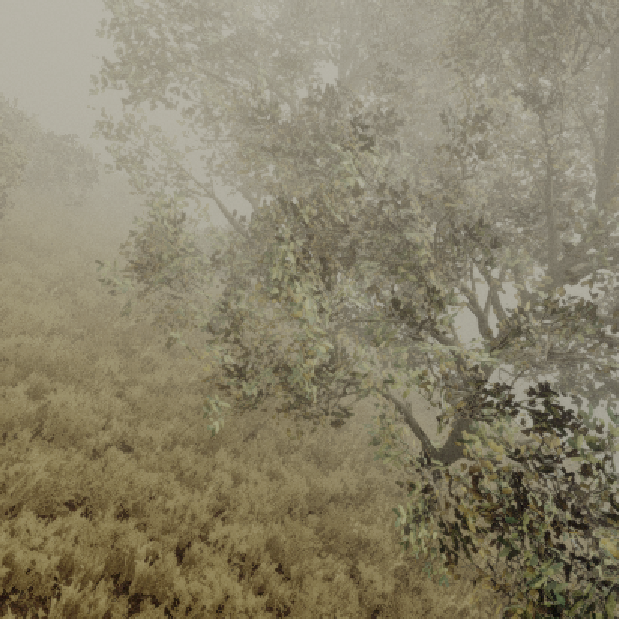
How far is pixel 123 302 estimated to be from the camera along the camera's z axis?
12.1 m

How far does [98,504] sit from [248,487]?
2.21m

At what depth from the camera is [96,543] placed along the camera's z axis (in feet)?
18.2

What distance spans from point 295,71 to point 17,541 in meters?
10.0

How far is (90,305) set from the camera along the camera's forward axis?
36.8 ft

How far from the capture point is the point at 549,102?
6437mm

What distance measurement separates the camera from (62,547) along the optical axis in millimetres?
5351

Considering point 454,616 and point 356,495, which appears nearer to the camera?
point 454,616

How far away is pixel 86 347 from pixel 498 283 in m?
7.70

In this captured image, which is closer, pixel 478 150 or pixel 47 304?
pixel 478 150

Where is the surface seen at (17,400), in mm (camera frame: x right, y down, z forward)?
(-3833, 1113, 7037)

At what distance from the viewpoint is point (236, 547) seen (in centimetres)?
656

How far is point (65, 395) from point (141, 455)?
139 cm

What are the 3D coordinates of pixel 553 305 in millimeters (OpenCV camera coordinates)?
(2896, -72, 5479)

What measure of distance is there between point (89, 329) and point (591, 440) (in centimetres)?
935

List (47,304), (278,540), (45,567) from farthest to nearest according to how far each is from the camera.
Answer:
(47,304) → (278,540) → (45,567)

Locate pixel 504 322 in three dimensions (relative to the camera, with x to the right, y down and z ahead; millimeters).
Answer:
(2665, 134, 6406)

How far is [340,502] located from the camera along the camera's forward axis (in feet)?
31.7

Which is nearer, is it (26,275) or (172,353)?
(26,275)

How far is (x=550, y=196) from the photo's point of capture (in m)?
7.83

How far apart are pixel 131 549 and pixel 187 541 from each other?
0.99 metres

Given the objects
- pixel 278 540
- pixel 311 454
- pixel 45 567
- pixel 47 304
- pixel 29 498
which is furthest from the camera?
pixel 311 454

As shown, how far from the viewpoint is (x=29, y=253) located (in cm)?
1240
